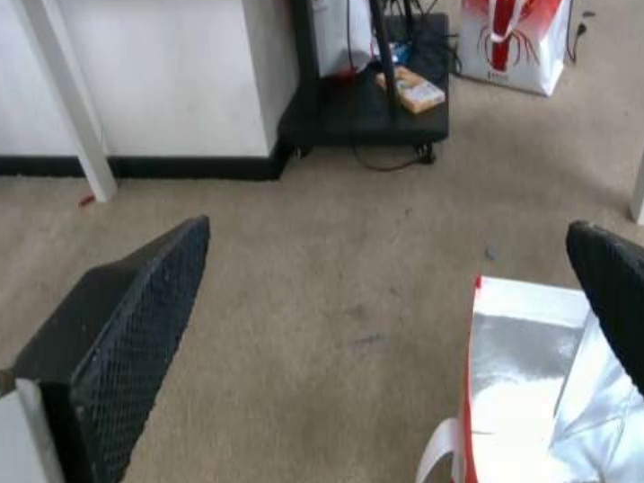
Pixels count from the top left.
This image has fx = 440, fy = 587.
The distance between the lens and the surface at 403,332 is 70.0 cm.
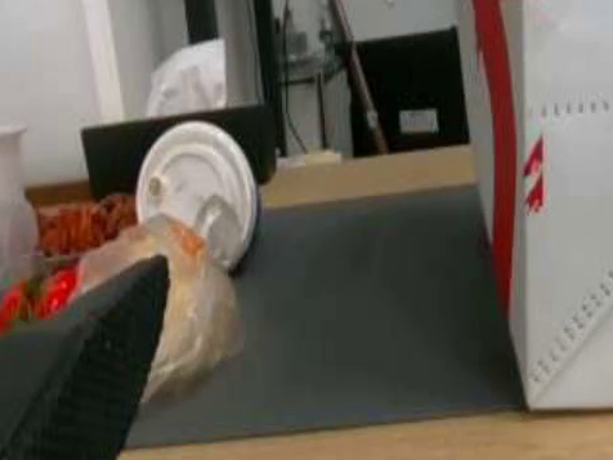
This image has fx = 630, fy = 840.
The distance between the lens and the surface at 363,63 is 271.8 cm.
